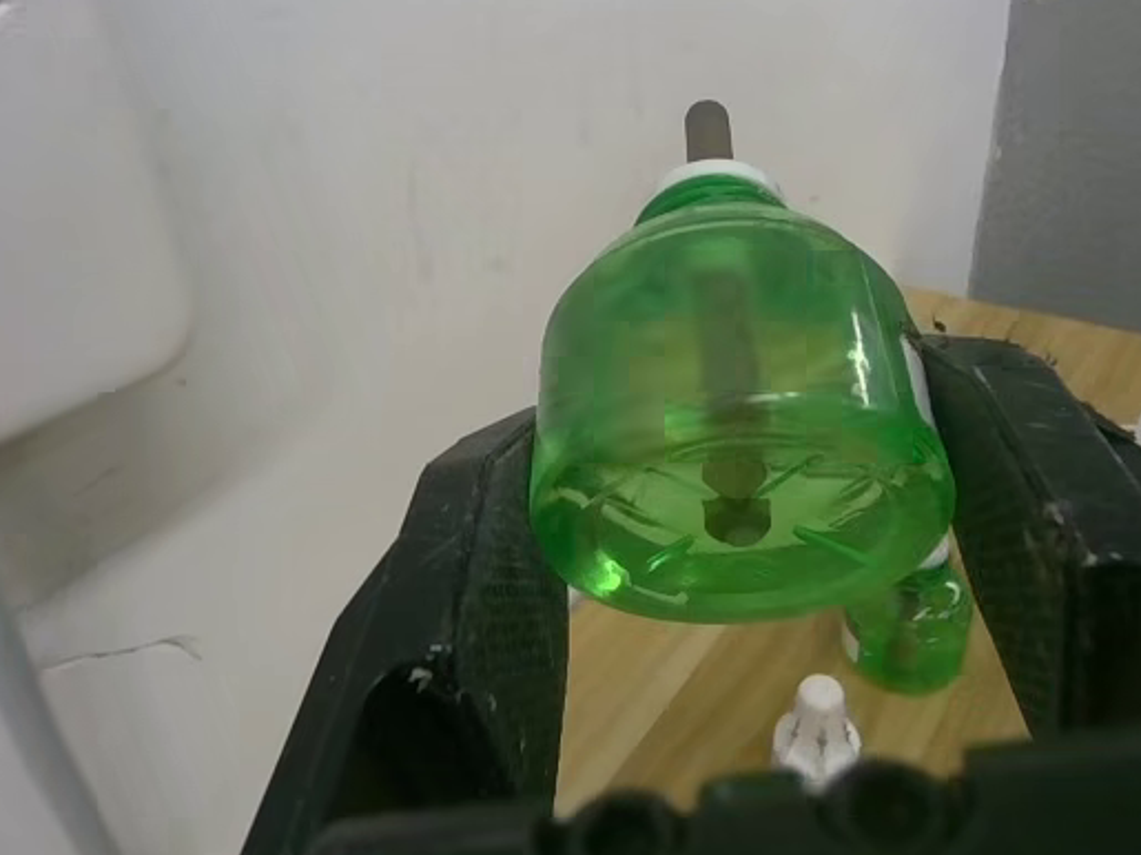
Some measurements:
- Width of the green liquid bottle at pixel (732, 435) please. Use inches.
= 1.7
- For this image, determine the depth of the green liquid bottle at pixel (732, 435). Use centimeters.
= 7.7
